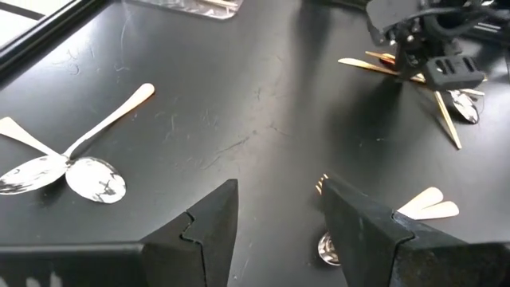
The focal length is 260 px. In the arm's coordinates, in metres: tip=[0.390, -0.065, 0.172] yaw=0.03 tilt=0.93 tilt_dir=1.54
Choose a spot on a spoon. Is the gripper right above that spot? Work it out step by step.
Spoon: pixel (103, 190)
Going straight down, the gripper lands at: (256, 262)
Error right in the image ≈ -0.167 m
Error up in the image ≈ 0.071 m
Image right, in the arm's axes = (cos(yaw), sin(yaw)) = (cos(0.03), sin(0.03)) = (1.000, 0.030)
Image up, in the arm's axes = (-sin(yaw), cos(yaw)) = (-0.030, 1.000)
Move = error right * image right + error up * image up = -0.167 * (1.000, 0.030) + 0.071 * (-0.030, 1.000) = (-0.169, 0.066) m
New position = tip + move = (0.390, -0.065) + (-0.169, 0.066) = (0.221, 0.001) m
Distance to move = sqrt((-0.169)^2 + 0.066^2) = 0.181 m
Lined up (within 0.02 m)? 0.181 >= 0.02, so no
